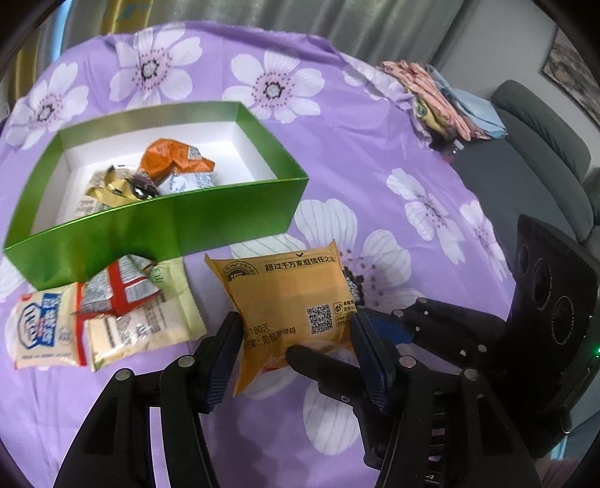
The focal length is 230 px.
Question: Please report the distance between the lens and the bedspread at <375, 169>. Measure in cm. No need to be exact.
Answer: It's about 40 centimetres away.

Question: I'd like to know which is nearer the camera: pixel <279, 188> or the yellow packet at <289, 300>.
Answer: The yellow packet at <289, 300> is nearer the lens.

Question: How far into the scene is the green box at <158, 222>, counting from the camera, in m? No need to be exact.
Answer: 0.14 metres or so.

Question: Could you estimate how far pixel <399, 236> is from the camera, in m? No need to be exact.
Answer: Roughly 0.31 metres.

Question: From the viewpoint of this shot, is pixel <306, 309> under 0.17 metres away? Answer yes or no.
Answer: yes

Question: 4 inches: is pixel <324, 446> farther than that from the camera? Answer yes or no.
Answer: yes

